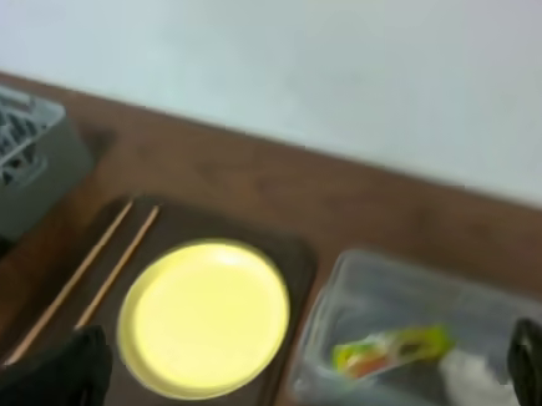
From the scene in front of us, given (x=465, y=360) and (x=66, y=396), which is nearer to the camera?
(x=66, y=396)

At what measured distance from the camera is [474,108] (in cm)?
51.3

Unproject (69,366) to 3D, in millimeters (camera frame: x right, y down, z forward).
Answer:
(-41, 34, 85)

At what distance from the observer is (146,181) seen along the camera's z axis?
2.055 feet

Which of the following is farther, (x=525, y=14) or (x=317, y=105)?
(x=317, y=105)

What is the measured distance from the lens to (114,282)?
0.51 metres

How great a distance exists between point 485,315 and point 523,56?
0.30 m

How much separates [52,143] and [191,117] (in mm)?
229

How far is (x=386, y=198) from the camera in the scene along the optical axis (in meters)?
0.60

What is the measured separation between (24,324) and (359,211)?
1.444 feet

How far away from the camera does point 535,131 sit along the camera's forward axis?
503 millimetres

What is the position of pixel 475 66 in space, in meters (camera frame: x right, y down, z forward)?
(0.250, -0.167, 0.476)

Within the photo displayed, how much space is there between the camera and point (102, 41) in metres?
0.67

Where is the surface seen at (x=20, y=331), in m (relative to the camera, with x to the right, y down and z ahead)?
(-0.278, 0.144, 0.467)

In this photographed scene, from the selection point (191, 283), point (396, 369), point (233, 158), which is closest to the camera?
point (396, 369)

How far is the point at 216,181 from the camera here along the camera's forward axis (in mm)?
625

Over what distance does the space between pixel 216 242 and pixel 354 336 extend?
211 mm

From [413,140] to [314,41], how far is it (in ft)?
0.65

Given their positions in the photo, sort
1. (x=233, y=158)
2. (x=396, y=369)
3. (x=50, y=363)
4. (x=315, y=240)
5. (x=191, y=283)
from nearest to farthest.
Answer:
(x=50, y=363), (x=396, y=369), (x=191, y=283), (x=315, y=240), (x=233, y=158)

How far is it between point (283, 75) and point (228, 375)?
0.41 m

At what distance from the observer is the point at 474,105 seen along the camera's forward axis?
1.675 feet

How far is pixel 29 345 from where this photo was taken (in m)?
0.46

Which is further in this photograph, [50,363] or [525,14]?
[525,14]
